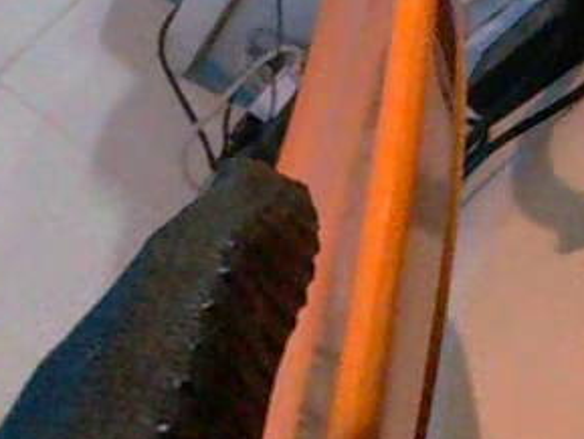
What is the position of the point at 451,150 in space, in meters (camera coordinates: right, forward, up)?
(0.025, 0.121, 0.011)

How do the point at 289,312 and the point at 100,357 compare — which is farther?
the point at 289,312

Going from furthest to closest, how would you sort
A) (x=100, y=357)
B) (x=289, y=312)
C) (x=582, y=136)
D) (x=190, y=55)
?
(x=190, y=55)
(x=582, y=136)
(x=289, y=312)
(x=100, y=357)

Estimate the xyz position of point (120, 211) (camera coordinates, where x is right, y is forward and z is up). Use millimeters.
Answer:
(-165, 823, 11)

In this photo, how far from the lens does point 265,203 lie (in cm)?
8.9

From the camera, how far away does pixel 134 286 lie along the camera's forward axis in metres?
0.08

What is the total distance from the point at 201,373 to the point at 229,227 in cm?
1.9

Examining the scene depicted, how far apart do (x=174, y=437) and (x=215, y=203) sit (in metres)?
0.03

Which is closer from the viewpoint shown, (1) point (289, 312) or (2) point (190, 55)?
(1) point (289, 312)

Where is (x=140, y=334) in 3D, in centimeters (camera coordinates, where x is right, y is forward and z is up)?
(-1.2, 7.2, -0.9)

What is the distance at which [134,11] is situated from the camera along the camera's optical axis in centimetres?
87.0

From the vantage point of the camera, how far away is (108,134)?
83.4 centimetres

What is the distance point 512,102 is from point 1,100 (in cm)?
52.7

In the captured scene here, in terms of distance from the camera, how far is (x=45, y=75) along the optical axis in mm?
828

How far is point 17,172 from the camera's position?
2.631 feet

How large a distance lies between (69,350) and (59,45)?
2.675 ft

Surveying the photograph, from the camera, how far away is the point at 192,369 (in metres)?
0.07

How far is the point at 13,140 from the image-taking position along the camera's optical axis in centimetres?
80.7

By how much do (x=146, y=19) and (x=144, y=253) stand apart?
0.83 metres

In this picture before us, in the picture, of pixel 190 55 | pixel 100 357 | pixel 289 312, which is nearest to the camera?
pixel 100 357

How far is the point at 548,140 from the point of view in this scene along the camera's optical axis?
424 mm
